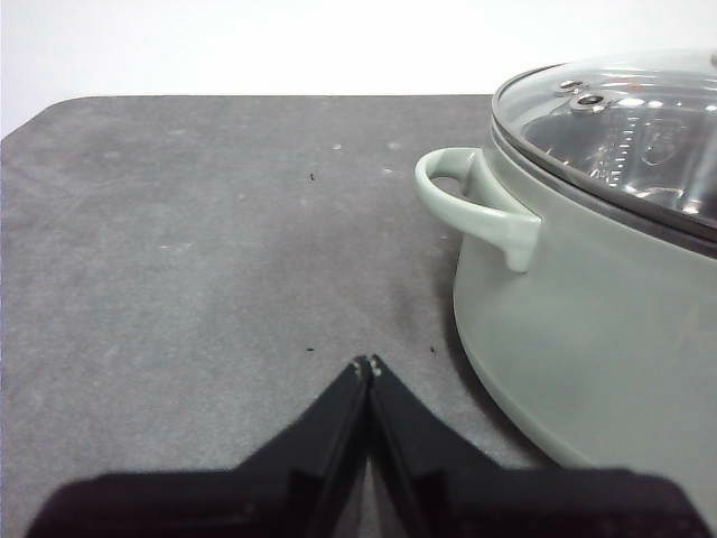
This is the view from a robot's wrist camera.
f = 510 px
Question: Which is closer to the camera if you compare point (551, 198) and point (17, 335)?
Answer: point (551, 198)

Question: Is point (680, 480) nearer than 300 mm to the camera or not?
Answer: Yes.

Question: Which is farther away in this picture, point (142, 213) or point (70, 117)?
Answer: point (70, 117)

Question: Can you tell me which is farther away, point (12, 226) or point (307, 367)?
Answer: point (12, 226)

